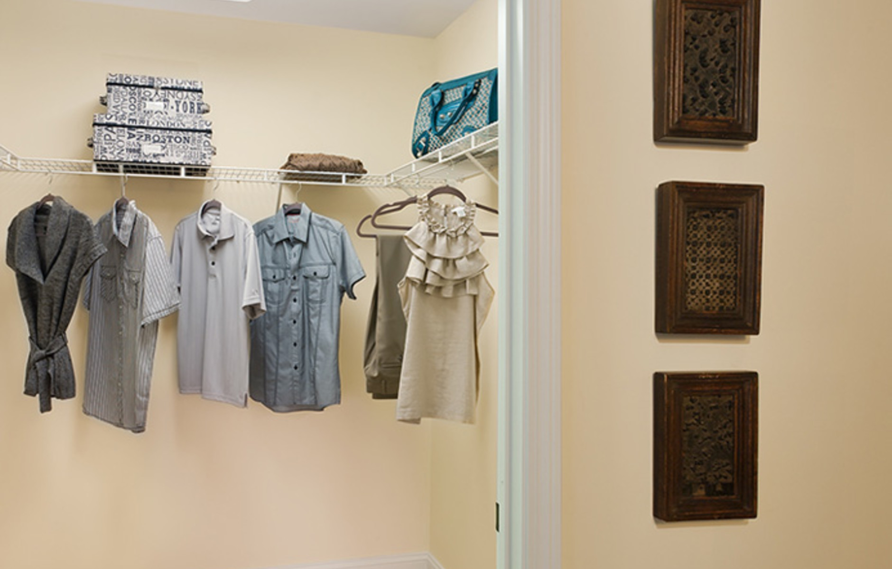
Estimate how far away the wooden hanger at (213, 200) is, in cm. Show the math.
Edge pixels: (218, 182), (202, 214)
Actual size ≈ 14.9 cm
Apparent size = √((218 − 202)² + (214 − 182)²) = 36 px
Focal length ≈ 800 px
Depth = focal length × actual size ÷ apparent size = 800 × 14.9 ÷ 36 = 331.1 cm
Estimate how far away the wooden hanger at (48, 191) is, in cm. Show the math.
Edge pixels: (47, 174), (43, 204)
Actual size ≈ 11.5 cm
Apparent size = √((47 − 43)² + (204 − 174)²) = 30 px
Depth = focal length × actual size ÷ apparent size = 800 × 11.5 ÷ 30 = 306.7 cm
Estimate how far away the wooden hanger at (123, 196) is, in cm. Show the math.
Edge pixels: (124, 174), (118, 209)
Actual size ≈ 14.1 cm
Apparent size = √((124 − 118)² + (209 − 174)²) = 36 px
Depth = focal length × actual size ÷ apparent size = 800 × 14.1 ÷ 36 = 313.3 cm
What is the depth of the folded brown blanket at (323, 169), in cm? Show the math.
Edge pixels: (280, 168), (367, 170)
Actual size ≈ 36.4 cm
Apparent size = √((367 − 280)² + (170 − 168)²) = 87 px
Depth = focal length × actual size ÷ apparent size = 800 × 36.4 ÷ 87 = 334.7 cm
